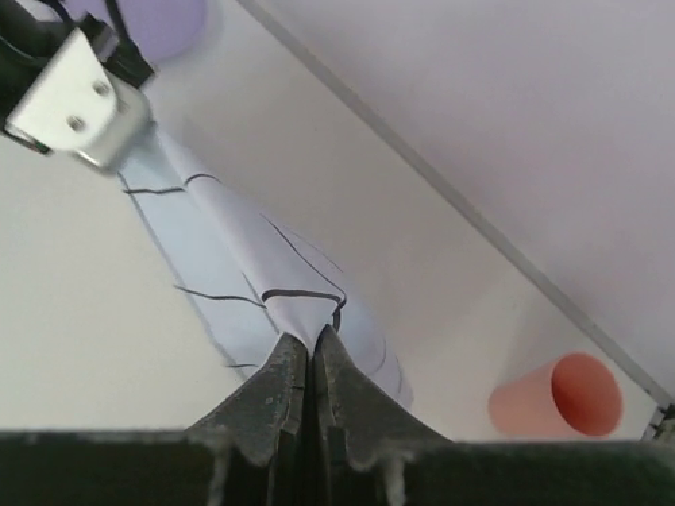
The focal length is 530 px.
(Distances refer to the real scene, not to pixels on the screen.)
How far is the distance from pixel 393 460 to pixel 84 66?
0.827 ft

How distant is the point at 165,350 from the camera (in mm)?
538

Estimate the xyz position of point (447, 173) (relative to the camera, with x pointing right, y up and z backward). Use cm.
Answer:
(15.2, 11.0, -74.4)

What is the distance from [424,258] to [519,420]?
0.743 feet

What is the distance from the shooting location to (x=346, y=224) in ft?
2.200

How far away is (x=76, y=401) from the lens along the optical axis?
492mm

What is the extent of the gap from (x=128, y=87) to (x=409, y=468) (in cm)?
25.0

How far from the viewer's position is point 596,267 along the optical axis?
0.681 m

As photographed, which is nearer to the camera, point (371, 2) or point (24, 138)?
point (24, 138)

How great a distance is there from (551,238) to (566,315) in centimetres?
11.3

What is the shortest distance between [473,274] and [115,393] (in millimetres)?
458

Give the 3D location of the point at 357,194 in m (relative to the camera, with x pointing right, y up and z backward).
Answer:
(0.025, 0.075, -0.694)

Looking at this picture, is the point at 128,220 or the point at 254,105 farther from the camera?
the point at 254,105

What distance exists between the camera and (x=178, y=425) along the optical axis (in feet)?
1.682

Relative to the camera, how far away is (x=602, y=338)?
2.399ft

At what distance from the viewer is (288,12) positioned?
751mm

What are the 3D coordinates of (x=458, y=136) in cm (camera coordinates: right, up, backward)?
(15.6, 15.0, -69.6)

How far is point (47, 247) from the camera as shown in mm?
542

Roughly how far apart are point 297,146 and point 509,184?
0.913ft

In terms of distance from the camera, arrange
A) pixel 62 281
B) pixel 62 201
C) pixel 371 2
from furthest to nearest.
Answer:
pixel 371 2, pixel 62 201, pixel 62 281

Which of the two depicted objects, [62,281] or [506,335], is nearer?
[62,281]

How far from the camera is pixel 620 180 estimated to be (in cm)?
59.0

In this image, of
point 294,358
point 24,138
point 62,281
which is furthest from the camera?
point 62,281
